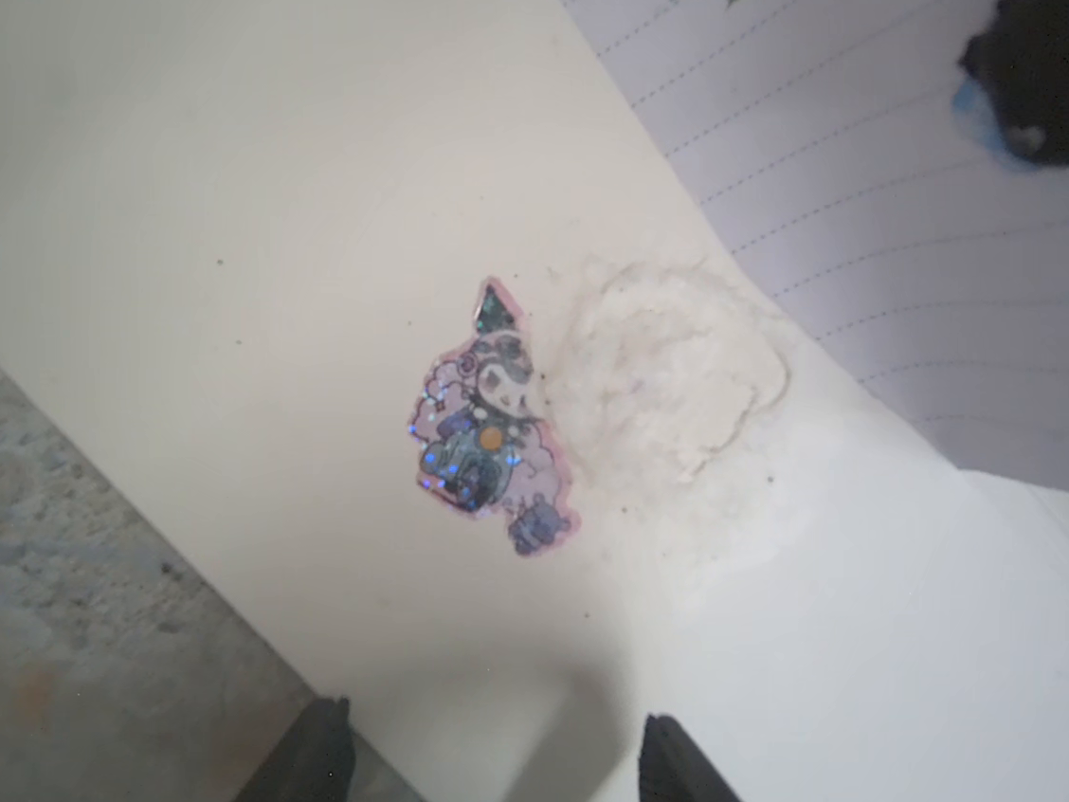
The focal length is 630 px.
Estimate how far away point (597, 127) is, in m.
0.114
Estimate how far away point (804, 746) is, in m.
0.116
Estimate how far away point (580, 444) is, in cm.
10.9
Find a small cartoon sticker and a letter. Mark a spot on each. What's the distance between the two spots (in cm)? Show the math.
Small cartoon sticker: pixel (493, 416), depth ≈ 10.6 cm
Letter: pixel (995, 255), depth ≈ 8.2 cm
Difference in the image plane ≈ 6.8 cm
Depth difference = 10.6 - 8.2 = 2.4 cm
Total distance = √(difference in the image plane² + depth difference²) = √(6.8² + 2.4²) = 7.2 cm
